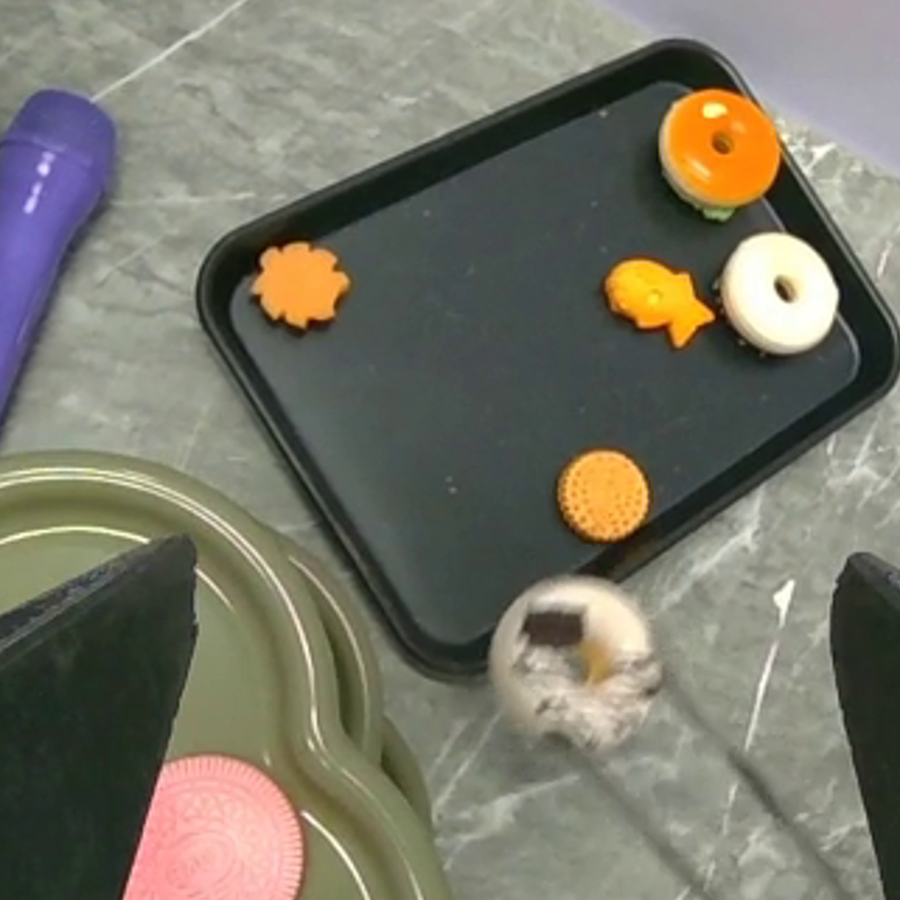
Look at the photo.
Input: Nudging the pink cookie at (x=217, y=864) sideways with fingers on its right side in the camera's view: toward the gripper or away from the gripper?
A) away from the gripper
B) toward the gripper
Output: A
Input: If the camera focused exactly on the orange flower cookie at (x=298, y=284), would the pink cookie at (x=217, y=864) be blurred because it lies behind the focus or in front of the focus?
A) behind the focus
B) in front of the focus
Output: B
Input: From the camera's view, to which side is the orange flower cookie at (x=298, y=284) displaced from the gripper, right or left?
A) right
B) left
Output: B
